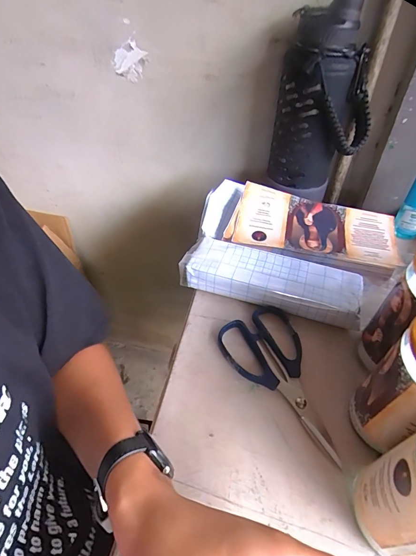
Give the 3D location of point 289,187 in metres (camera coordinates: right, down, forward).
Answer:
(0.122, -0.136, 0.494)

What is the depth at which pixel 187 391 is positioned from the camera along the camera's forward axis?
330 millimetres

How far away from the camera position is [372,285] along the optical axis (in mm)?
381

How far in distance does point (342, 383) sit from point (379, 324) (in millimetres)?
72

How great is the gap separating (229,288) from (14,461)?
0.25m

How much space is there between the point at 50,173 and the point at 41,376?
55.4cm

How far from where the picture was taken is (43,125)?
0.63 metres

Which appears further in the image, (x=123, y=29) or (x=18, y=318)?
(x=123, y=29)

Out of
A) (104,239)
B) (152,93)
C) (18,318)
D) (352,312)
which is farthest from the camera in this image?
(104,239)

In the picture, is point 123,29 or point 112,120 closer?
point 123,29

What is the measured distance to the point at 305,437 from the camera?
0.30 meters

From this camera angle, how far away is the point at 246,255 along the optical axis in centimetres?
40.1

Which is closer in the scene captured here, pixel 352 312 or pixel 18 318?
pixel 18 318

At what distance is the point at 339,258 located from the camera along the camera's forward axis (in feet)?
1.30

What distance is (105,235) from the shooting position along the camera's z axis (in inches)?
30.96

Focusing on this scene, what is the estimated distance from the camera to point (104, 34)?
0.49m

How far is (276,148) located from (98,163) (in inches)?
14.37

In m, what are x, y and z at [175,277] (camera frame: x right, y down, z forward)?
(-0.077, -0.002, 0.803)

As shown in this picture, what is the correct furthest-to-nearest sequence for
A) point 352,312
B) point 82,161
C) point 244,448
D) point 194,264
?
1. point 82,161
2. point 194,264
3. point 352,312
4. point 244,448

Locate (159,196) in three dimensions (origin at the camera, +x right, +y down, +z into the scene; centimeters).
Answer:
(-9.6, -16.3, 66.8)

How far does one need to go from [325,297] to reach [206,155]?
35.5 cm

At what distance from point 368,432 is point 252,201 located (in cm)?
31.3

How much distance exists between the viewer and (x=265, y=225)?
44.6 cm
